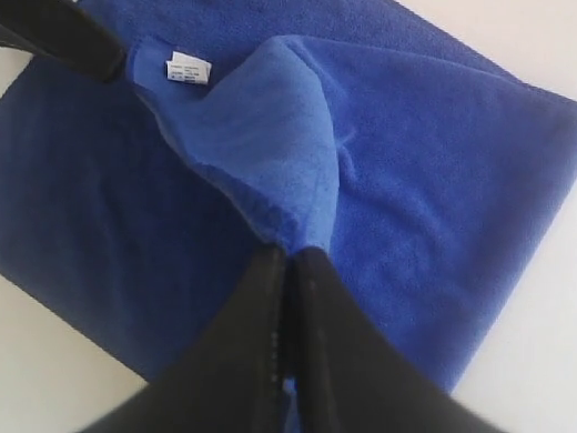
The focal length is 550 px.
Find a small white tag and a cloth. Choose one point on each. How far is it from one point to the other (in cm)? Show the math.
Small white tag: pixel (185, 69), depth ≈ 35.4 cm
Cloth: pixel (64, 189), depth ≈ 35.8 cm
Gap across the image ≈ 11.1 cm
Depth gap = 35.8 - 35.4 = 0.4 cm
Distance = √(gap across the image² + depth gap²) = √(11.1² + 0.4²) = 11.1 cm
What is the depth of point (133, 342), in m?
0.341
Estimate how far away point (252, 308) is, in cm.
8.9
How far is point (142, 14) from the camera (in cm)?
37.5
